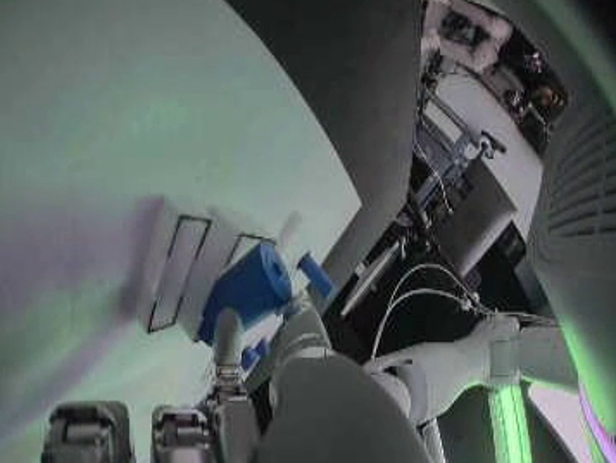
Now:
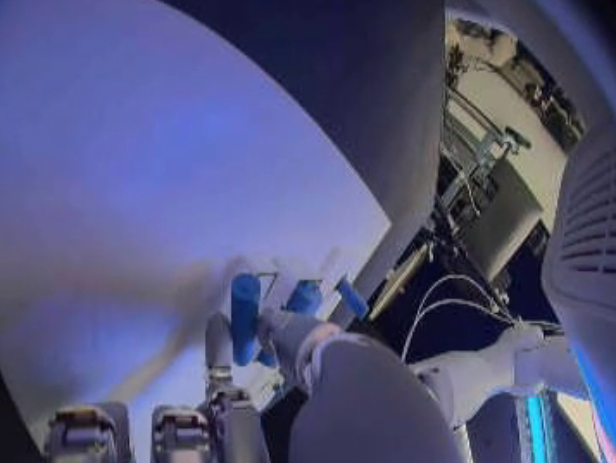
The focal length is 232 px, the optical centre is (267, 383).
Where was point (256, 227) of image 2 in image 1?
[187, 162]
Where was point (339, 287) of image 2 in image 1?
[302, 265]
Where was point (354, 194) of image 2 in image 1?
[317, 151]
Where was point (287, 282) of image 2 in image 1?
[230, 237]
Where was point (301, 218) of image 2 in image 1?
[249, 163]
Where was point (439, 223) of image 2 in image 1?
[411, 218]
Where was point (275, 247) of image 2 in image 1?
[216, 196]
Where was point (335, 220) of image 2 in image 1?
[295, 178]
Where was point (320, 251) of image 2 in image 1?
[277, 214]
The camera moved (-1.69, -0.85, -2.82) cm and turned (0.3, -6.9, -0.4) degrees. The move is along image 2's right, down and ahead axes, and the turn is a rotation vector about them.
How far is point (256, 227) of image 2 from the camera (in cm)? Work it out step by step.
In image 1: (187, 162)
Lens distortion: too large to triangulate
Depth ≈ 10.6 cm
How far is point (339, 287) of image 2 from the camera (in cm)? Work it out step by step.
In image 1: (302, 265)
Lens distortion: too large to triangulate
Depth ≈ 24.8 cm
